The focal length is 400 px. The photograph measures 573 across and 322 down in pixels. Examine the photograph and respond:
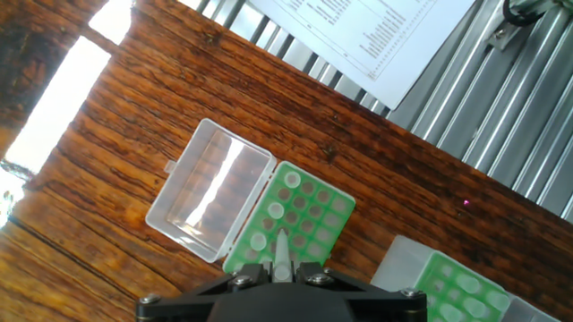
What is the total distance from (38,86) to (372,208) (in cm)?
45.8

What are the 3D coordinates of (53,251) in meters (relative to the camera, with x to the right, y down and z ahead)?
(-0.298, 0.119, 0.513)

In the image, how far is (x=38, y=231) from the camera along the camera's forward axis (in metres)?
0.513

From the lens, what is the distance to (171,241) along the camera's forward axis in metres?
0.522

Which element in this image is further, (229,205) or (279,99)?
(279,99)

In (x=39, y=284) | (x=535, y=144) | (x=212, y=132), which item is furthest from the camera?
(x=535, y=144)

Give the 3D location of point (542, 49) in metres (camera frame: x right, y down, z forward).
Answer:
(0.345, -0.147, 0.555)

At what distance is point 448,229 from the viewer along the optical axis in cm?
54.0

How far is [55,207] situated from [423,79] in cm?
50.6

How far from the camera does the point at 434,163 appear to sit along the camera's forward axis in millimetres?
541

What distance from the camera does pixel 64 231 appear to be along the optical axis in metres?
0.515

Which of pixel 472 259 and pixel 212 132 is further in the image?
pixel 472 259

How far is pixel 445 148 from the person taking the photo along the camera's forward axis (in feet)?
1.786

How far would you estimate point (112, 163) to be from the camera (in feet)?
1.704

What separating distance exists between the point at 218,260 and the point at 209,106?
0.200 metres

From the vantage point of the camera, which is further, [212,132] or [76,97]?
[76,97]

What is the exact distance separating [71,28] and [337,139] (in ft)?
1.218

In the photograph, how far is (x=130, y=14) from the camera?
20.65 inches

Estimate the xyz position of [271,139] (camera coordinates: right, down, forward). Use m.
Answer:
(-0.023, -0.023, 0.531)

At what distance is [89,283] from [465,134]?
52.6cm

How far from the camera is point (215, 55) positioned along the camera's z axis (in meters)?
0.529

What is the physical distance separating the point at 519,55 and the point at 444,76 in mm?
109

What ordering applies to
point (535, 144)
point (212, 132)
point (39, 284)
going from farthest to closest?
1. point (535, 144)
2. point (39, 284)
3. point (212, 132)
